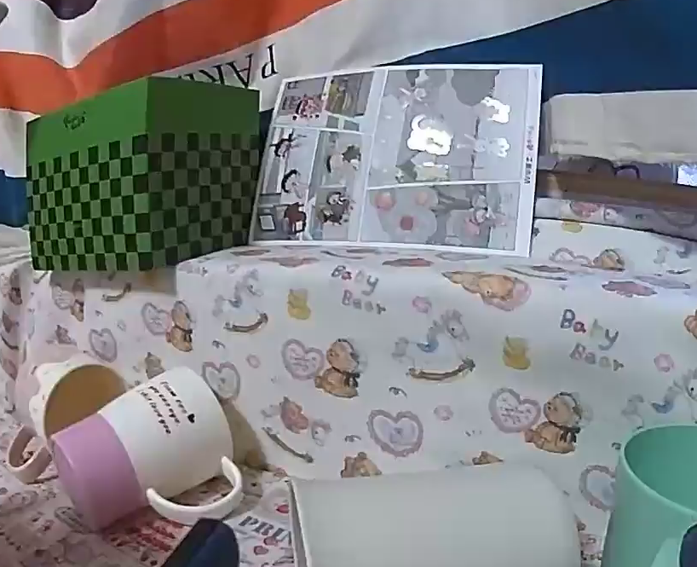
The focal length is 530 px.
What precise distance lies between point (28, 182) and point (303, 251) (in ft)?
0.86

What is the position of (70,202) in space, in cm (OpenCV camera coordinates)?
(-22.1, -7.0, 37.0)

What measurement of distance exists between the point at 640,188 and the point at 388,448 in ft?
0.86

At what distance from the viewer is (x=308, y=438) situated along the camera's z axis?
33.3 cm

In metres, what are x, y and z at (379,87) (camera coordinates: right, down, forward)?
(0.019, -0.162, 0.412)

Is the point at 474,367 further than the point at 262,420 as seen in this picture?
No

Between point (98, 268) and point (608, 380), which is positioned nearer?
point (608, 380)

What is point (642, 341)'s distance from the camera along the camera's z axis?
8.99 inches

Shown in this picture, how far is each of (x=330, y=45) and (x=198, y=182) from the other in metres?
0.17

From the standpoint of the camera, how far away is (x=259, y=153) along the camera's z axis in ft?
1.47

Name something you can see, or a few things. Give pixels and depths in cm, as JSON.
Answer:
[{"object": "plain white mug", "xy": [436, 560], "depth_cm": 16.9}, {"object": "raised cloth-covered ledge", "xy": [551, 326], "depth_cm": 24.9}, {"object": "mint green cup", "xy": [639, 535], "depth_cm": 16.0}]

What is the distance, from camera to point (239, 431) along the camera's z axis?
359 millimetres

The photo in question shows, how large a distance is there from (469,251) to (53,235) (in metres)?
0.34

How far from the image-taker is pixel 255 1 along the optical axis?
435 mm

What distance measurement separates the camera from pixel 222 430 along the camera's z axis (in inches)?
12.56

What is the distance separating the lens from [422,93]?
15.65 inches

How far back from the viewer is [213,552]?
9.2cm

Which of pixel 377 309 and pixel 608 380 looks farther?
pixel 377 309
